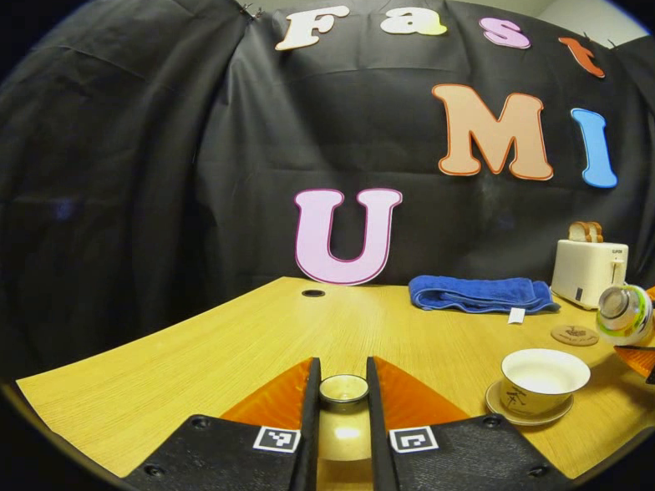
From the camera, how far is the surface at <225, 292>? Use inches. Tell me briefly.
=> 30.4 inches, roughly.
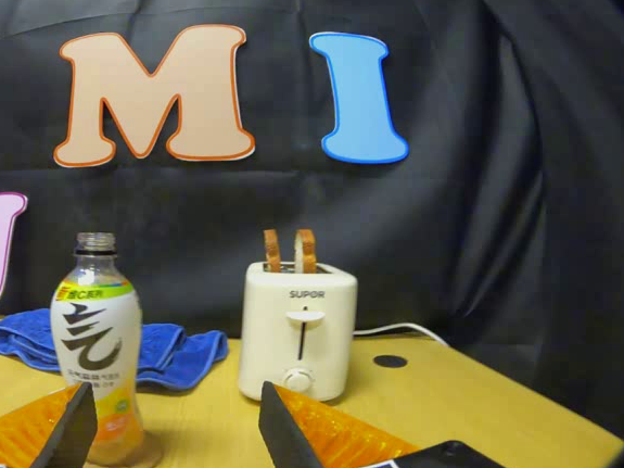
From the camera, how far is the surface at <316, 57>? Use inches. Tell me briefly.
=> 24.1 inches, roughly.
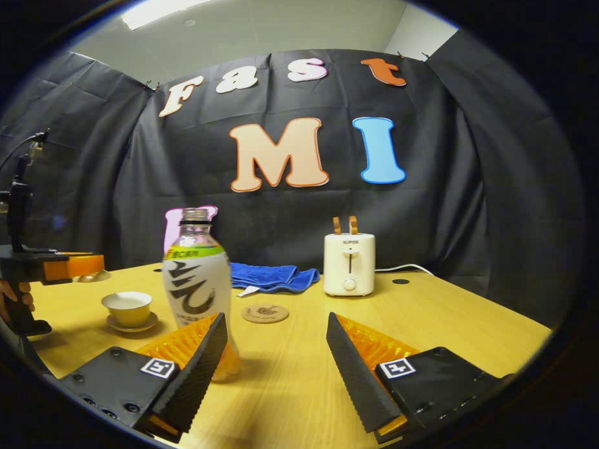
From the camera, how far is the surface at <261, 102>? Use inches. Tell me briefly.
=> 31.2 inches, roughly.
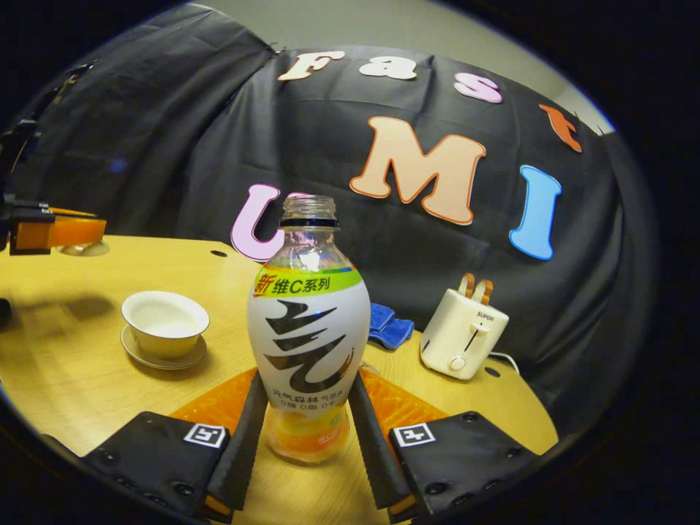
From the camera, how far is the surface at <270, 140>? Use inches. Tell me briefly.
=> 30.3 inches, roughly.
